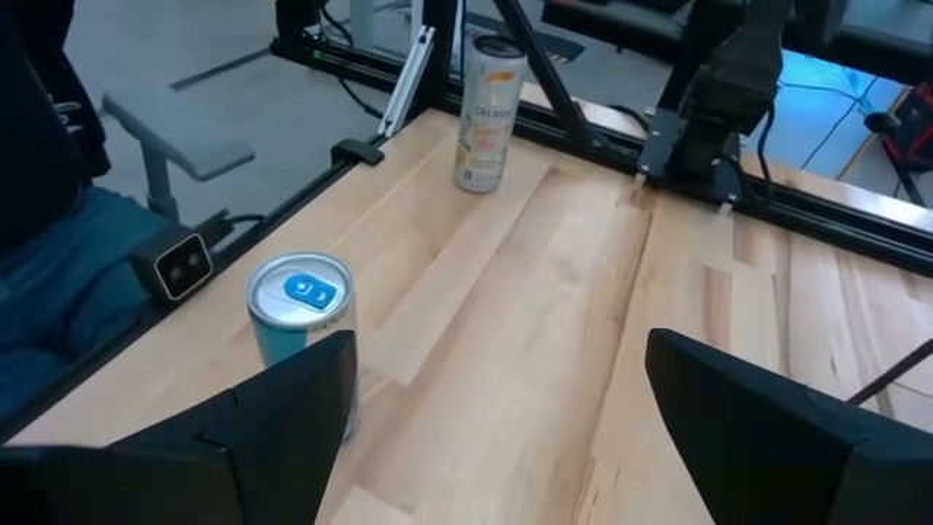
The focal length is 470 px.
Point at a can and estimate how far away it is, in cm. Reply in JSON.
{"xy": [497, 57], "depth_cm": 43.2}
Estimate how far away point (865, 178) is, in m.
2.53
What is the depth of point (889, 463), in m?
0.05
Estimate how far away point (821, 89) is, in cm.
334.5
